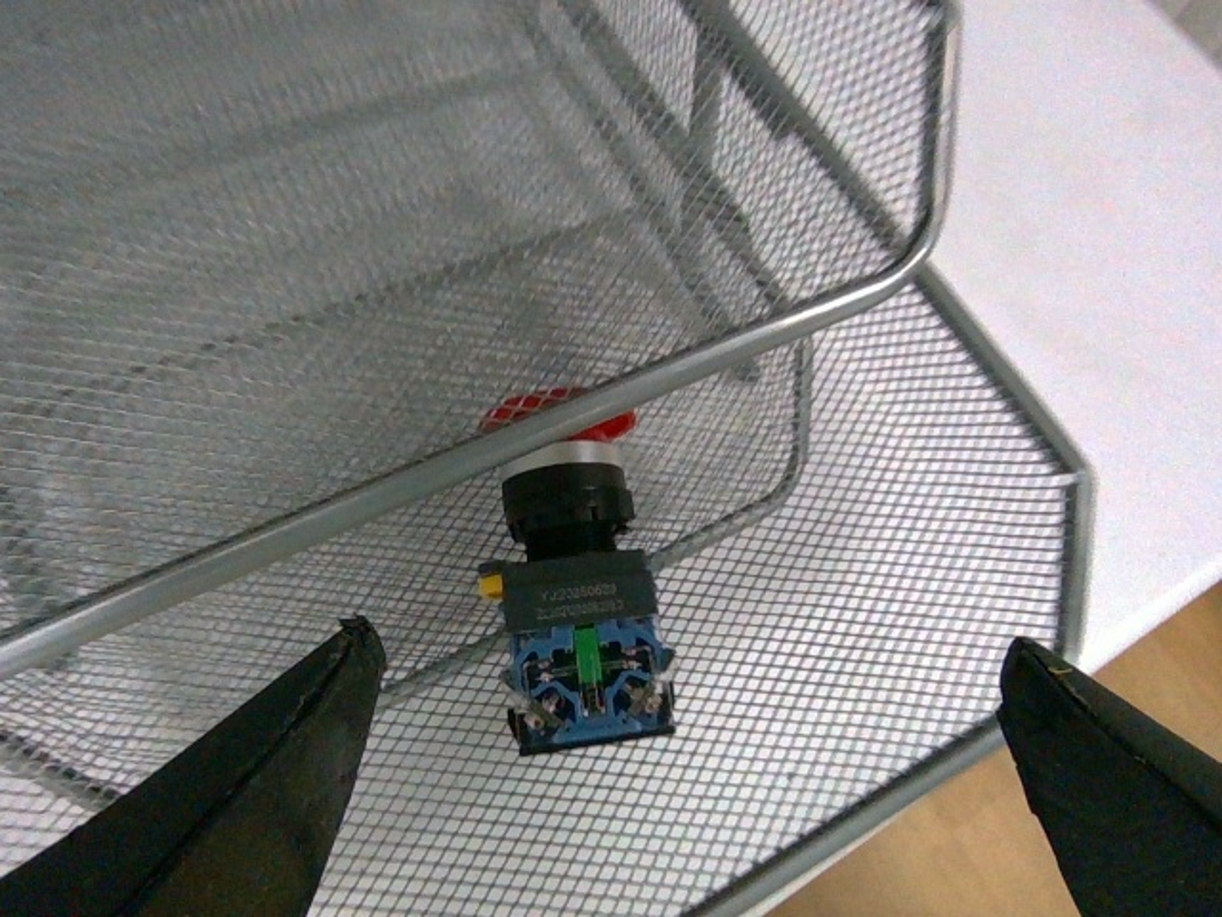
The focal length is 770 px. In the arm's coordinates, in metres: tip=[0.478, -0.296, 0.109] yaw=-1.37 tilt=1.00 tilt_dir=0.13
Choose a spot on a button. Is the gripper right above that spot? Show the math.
Button: at (575, 631)
Spot straight below the gripper: (612, 713)
Gap right in the picture ≈ -0.009 m
Gap up in the picture ≈ 0.016 m
Picture right, in the arm's axes = (cos(yaw), sin(yaw)) = (cos(-1.37), sin(-1.37)) = (0.199, -0.980)
Picture up, in the arm's axes = (-sin(yaw), cos(yaw)) = (0.980, 0.199)
Move = gap right × picture right + gap up × picture up = -0.009 × (0.199, -0.980) + 0.016 × (0.980, 0.199) = (0.014, 0.012) m
New position = tip + move = (0.478, -0.296) + (0.014, 0.012) = (0.492, -0.284) m
Distance to move = √(0.014² + 0.012²) = 0.018 m
Lined up (within 0.02 m)? 0.018 < 0.02, so yes
